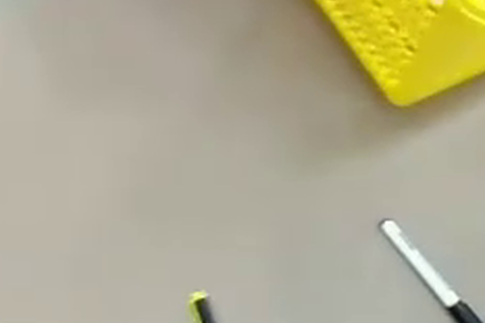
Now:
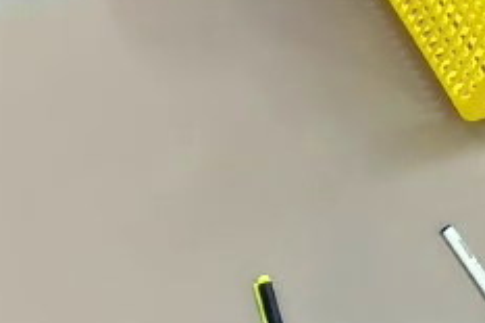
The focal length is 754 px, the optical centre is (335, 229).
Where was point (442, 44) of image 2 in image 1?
[365, 29]
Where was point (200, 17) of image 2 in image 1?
[112, 24]
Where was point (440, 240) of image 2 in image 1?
[379, 235]
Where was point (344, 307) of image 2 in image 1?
[283, 315]
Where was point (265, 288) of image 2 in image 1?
[201, 305]
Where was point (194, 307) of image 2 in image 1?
out of view
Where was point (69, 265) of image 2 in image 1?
out of view
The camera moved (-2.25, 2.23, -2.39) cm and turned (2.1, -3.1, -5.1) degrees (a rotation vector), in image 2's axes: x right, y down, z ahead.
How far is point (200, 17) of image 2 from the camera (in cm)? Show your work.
Match in image 1: (112, 24)
Lens distortion: too large to triangulate
Estimated depth ≈ 64.5 cm
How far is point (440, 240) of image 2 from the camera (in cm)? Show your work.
Match in image 1: (379, 235)
Lens distortion: small
With the camera's turn undone = (379, 235) rotated by (-2.1, 3.1, 5.1) degrees = (418, 268)
Disparity in y = 268 - 240 = 28 px
Pixels from centre = 268 - 229 = 39 px
Depth = (focal length · move down - pixels from centre · move ahead) / disparity = (754 · 2.23 - 39 · (-2.39)) / 28 = (1681.42 - (-93.21)) / 28 = 1774.63 / 28 = 63.4 cm
